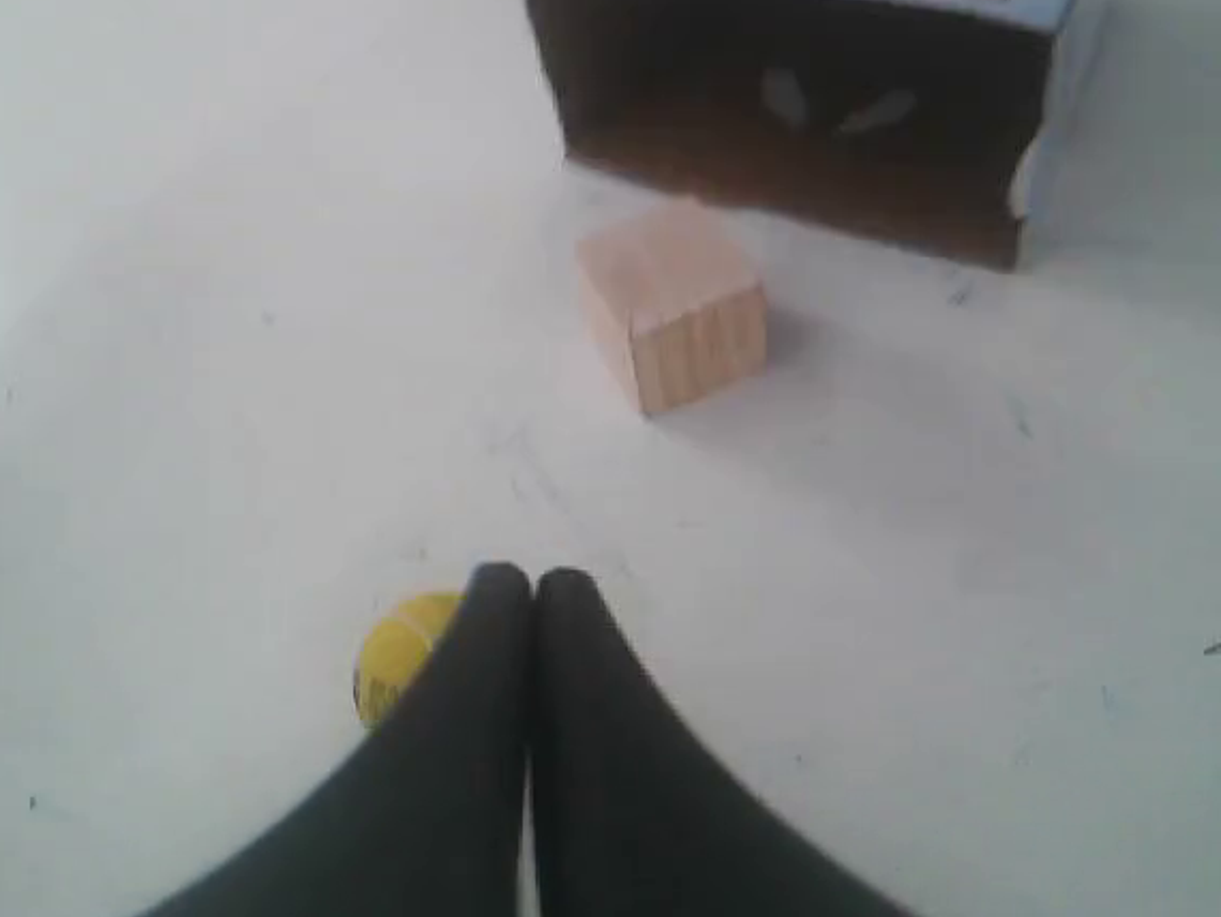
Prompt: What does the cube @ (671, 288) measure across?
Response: About 7.7 centimeters.

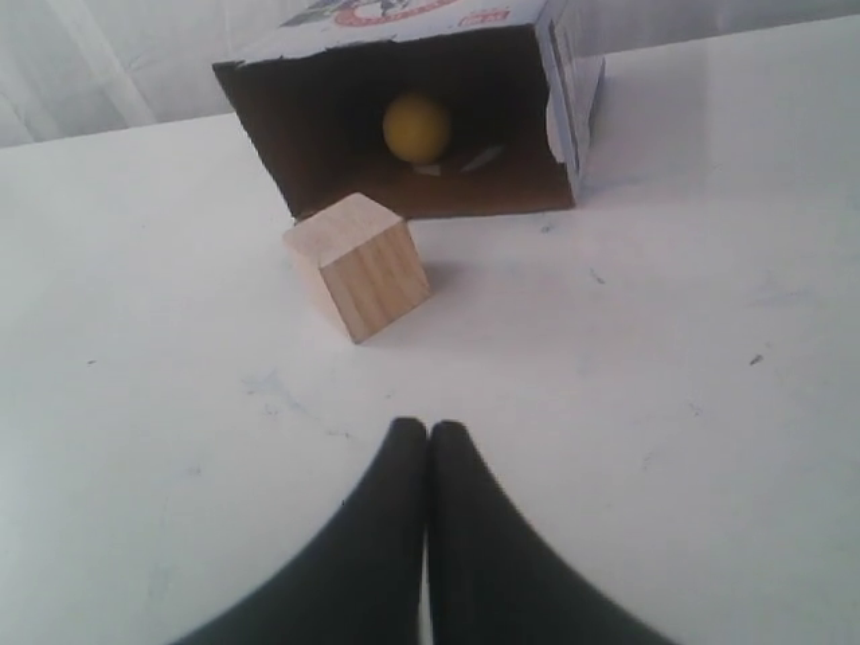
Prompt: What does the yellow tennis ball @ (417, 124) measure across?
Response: About 5.7 centimeters.

